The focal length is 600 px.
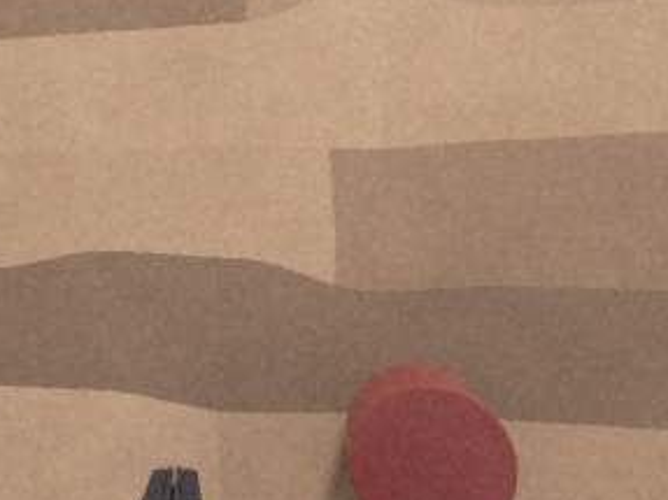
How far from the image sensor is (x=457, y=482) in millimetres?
138

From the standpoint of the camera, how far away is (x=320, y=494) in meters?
0.163

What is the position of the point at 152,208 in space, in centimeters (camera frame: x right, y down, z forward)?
(-5.2, -1.2, 16.1)

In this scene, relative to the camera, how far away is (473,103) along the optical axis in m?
0.163

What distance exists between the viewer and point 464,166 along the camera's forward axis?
0.163 m

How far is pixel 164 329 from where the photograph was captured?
0.530 ft

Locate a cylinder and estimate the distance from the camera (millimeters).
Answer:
(429, 459), 138 millimeters

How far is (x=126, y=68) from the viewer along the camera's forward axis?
0.528 feet

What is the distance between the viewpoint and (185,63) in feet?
0.529

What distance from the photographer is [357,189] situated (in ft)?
0.534
